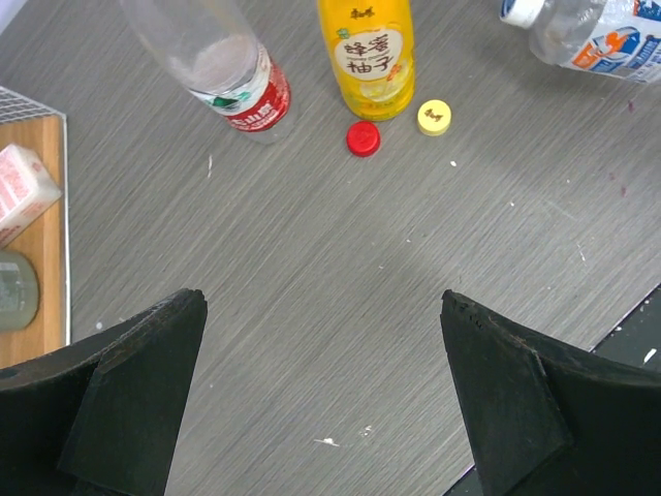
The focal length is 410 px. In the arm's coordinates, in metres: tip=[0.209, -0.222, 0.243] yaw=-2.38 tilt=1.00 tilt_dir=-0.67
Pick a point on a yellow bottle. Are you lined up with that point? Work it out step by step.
Yellow bottle: pixel (368, 33)
Where the gripper would land, going straight down: (376, 297)
Offset right in the picture ≈ 0.010 m
Offset up in the picture ≈ 0.162 m
Picture right, in the arm's axes = (cos(yaw), sin(yaw)) = (cos(-2.38), sin(-2.38)) = (-0.724, -0.690)
Picture up, in the arm's axes = (-sin(yaw), cos(yaw)) = (0.690, -0.724)
Move = offset right × picture right + offset up × picture up = 0.010 × (-0.724, -0.690) + 0.162 × (0.690, -0.724) = (0.105, -0.124) m
Target = tip + move = (0.209, -0.222) + (0.105, -0.124) = (0.314, -0.346) m
Distance to move = √(0.105² + (-0.124)²) = 0.162 m
Lined up (within 0.02 m)? 0.162 ≥ 0.02, so no
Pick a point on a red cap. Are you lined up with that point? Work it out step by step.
Red cap: pixel (364, 136)
Where the gripper would land, going straight down: (376, 297)
Offset right in the picture ≈ -0.008 m
Offset up in the picture ≈ 0.146 m
Picture right, in the arm's axes = (cos(yaw), sin(yaw)) = (cos(-2.38), sin(-2.38)) = (-0.724, -0.690)
Picture up, in the arm's axes = (-sin(yaw), cos(yaw)) = (0.690, -0.724)
Move = offset right × picture right + offset up × picture up = -0.008 × (-0.724, -0.690) + 0.146 × (0.690, -0.724) = (0.107, -0.100) m
Target = tip + move = (0.209, -0.222) + (0.107, -0.100) = (0.316, -0.322) m
Distance to move = √(0.107² + (-0.100)²) = 0.146 m
Lined up (within 0.02 m)? 0.146 ≥ 0.02, so no
